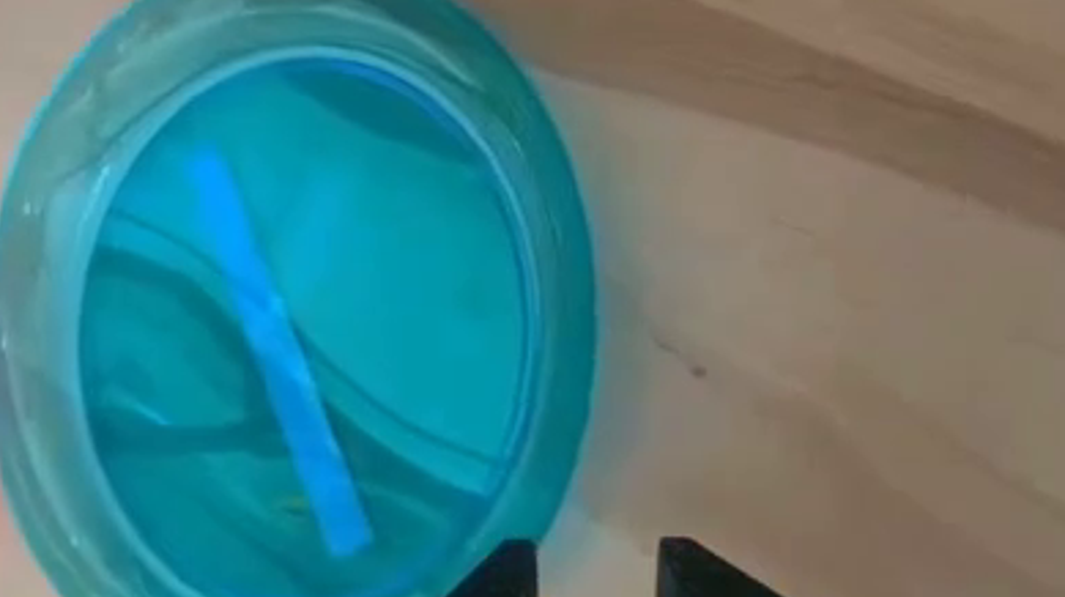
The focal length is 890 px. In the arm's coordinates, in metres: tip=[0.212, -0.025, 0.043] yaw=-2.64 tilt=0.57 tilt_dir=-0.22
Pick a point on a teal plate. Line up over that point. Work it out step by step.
Teal plate: at (288, 349)
Where the gripper would land: (711, 528)
Offset right in the picture ≈ -0.091 m
Offset up in the picture ≈ 0.035 m
Picture right, in the arm's axes = (cos(yaw), sin(yaw)) = (cos(-2.64), sin(-2.64)) = (-0.877, -0.481)
Picture up, in the arm's axes = (-sin(yaw), cos(yaw)) = (0.481, -0.877)
Move = offset right × picture right + offset up × picture up = -0.091 × (-0.877, -0.481) + 0.035 × (0.481, -0.877) = (0.097, 0.013) m
Target = tip + move = (0.212, -0.025) + (0.097, 0.013) = (0.309, -0.012) m
Distance to move = √(0.097² + 0.013²) = 0.098 m
Lined up to begin with (within 0.02 m)? 0.098 ≥ 0.02, so no
